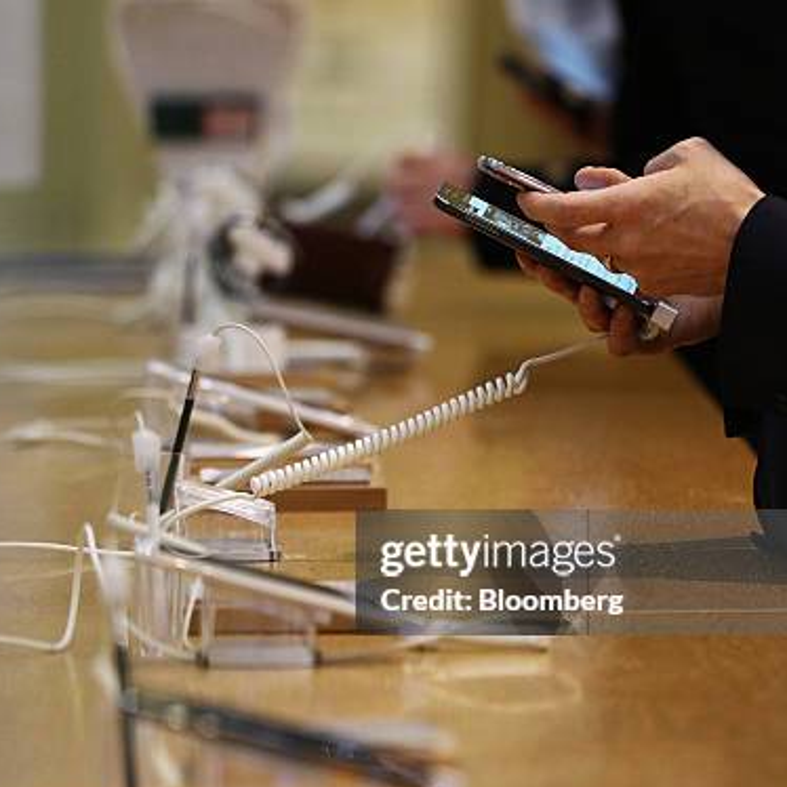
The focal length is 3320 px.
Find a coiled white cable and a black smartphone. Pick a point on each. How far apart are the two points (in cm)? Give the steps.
Coiled white cable: at (409, 428), depth ≈ 197.3 cm
Black smartphone: at (554, 253), depth ≈ 184.8 cm
Difference across the image ≈ 12.2 cm
Depth difference = 197.3 - 184.8 = 12.5 cm
Total distance = sqrt(difference across the image^2 + depth difference^2) = sqrt(12.2^2 + 12.5^2) = 17.5 cm
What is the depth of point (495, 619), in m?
1.745
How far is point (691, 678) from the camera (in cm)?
169.7
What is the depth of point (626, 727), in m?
1.629
